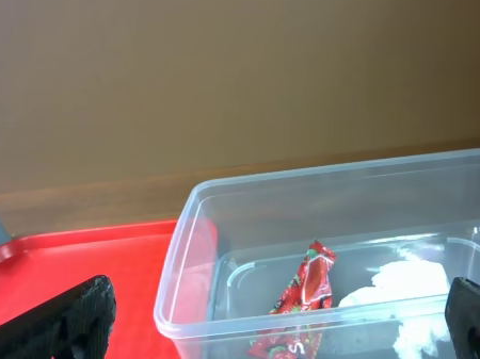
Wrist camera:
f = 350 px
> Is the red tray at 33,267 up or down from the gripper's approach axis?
In the gripper's frame, pointing straight at the red tray at 33,267 requires the gripper to move down.
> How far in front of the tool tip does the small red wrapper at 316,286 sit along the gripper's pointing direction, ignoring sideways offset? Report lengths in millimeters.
Around 171 millimeters forward.
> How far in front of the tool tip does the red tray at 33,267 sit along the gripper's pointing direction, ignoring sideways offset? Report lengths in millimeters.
Around 248 millimeters forward.
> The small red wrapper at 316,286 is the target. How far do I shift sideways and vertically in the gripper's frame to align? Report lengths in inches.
It's 1.2 inches right and 6.3 inches down in the gripper's frame.
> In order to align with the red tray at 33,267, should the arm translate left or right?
Left, I think.
